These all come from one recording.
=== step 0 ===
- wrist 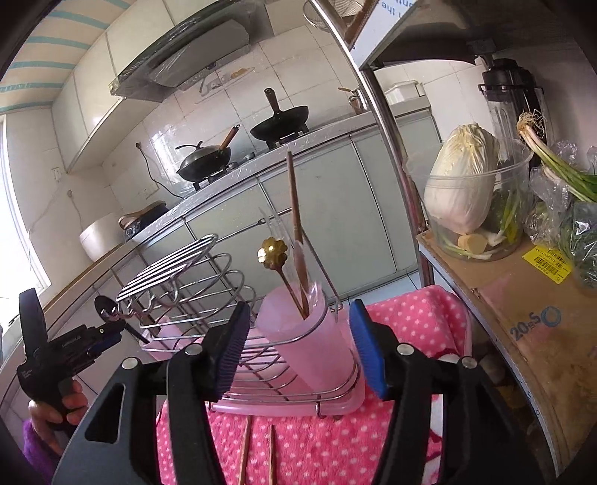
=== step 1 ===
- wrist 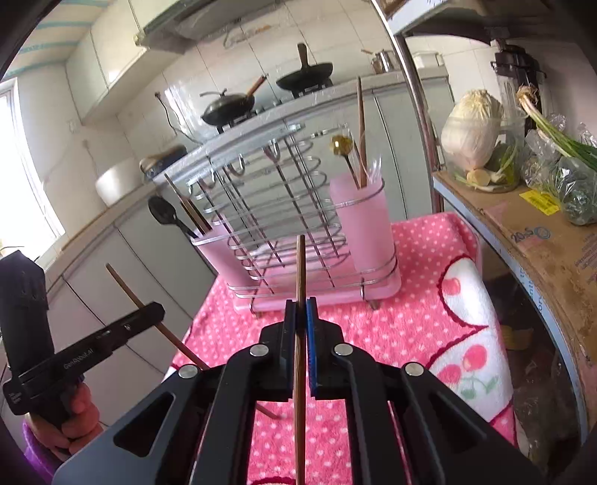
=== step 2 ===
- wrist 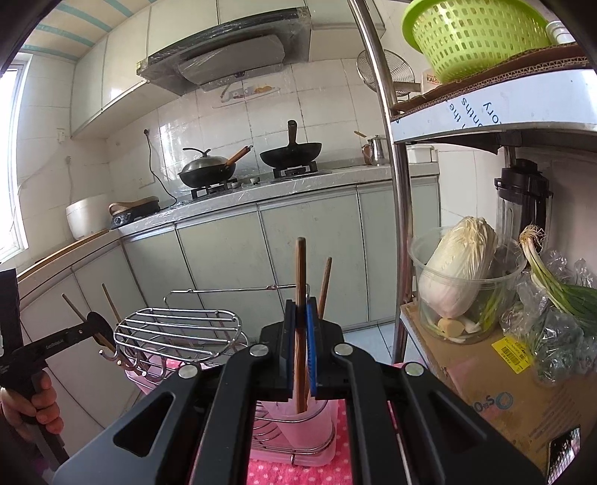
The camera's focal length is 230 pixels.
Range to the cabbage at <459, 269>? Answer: 31 centimetres
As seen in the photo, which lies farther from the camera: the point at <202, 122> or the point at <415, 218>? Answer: the point at <202, 122>
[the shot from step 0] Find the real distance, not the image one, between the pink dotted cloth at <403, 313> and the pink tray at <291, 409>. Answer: 20 centimetres
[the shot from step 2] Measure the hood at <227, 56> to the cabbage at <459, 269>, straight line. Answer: 138 centimetres
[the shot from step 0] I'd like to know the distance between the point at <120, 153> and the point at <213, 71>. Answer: 98 centimetres
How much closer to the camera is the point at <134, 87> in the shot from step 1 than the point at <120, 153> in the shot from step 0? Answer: 27 centimetres
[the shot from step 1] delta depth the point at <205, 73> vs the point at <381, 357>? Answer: 90 centimetres
